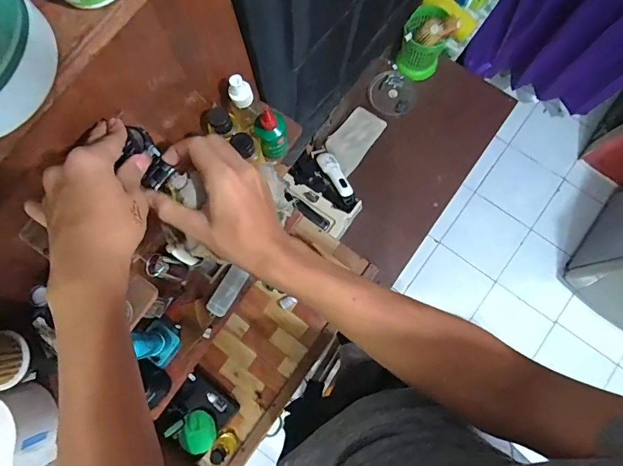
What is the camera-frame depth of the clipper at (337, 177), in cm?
105.9
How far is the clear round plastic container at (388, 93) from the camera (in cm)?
115.1
